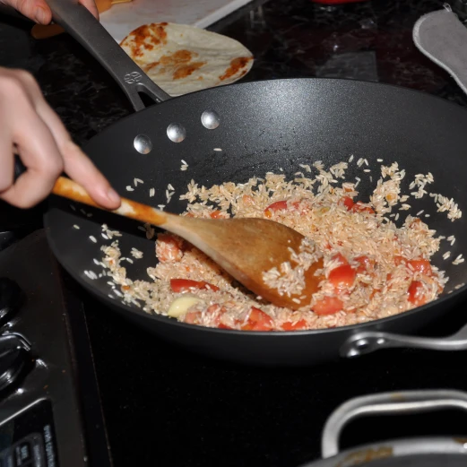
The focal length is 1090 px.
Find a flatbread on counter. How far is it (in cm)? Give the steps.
Position in the image: (186, 56)
Edges: (120, 46), (251, 67)
Size in pixels = √((251 - 120)² + (67 - 46)²) = 133 px
Actual size ≈ 14.2 cm
Depth = focal length · actual size / size in pixels = 1090 · 14.2 / 133 = 116.4 cm
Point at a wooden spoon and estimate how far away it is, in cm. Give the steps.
Position in the image: (221, 241)
Edges: (57, 179), (318, 279)
Size in pixels = √((318 - 57)² + (279 - 179)²) = 280 px
Actual size ≈ 20.7 cm
Depth = focal length · actual size / size in pixels = 1090 · 20.7 / 280 = 80.6 cm
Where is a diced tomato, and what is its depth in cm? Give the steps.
Position in the image: (190, 285)
Edges: (169, 284), (219, 288)
Size in pixels = √((219 - 169)² + (288 - 284)²) = 50 px
Actual size ≈ 3.8 cm
Depth = focal length · actual size / size in pixels = 1090 · 3.8 / 50 = 82.8 cm
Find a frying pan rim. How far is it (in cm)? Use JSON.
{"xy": [305, 332], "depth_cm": 68.7}
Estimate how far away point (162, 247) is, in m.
0.88
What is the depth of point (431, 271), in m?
0.84
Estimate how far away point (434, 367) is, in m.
0.78
